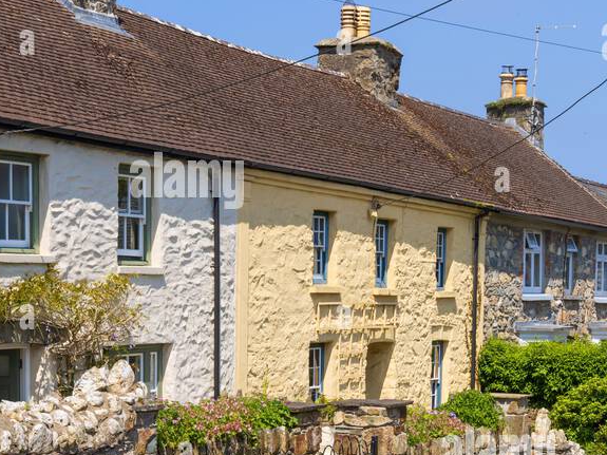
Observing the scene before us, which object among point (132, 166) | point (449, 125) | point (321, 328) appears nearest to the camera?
point (132, 166)

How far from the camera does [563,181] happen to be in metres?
37.2

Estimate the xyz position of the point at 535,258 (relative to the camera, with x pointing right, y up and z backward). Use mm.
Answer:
(5754, -763, -32318)

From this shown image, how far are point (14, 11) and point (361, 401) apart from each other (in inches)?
323

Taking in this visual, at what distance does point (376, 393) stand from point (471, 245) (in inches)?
194

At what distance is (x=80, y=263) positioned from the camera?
1731 centimetres

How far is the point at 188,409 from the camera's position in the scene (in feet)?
43.8

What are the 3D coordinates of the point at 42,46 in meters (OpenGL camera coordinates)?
(-3.98, 2.76, -19.16)

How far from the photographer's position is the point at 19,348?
16.7 meters

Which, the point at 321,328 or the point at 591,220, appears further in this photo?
the point at 591,220

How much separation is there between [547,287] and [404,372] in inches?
316

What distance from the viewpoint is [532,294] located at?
32.0m

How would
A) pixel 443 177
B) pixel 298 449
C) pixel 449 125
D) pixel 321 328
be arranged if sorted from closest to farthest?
pixel 298 449 < pixel 321 328 < pixel 443 177 < pixel 449 125

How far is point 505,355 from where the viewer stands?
29.0 metres

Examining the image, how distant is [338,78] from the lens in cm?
2957

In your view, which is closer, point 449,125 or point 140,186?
point 140,186

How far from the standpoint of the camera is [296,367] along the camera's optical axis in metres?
22.1

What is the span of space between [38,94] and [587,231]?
21.1 m

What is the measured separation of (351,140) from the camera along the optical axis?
25.7 m

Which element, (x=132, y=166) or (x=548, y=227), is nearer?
(x=132, y=166)

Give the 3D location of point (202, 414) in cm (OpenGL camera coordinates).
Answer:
(-107, -197, -1333)

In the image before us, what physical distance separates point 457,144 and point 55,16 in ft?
45.8

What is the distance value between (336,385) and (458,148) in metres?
10.1
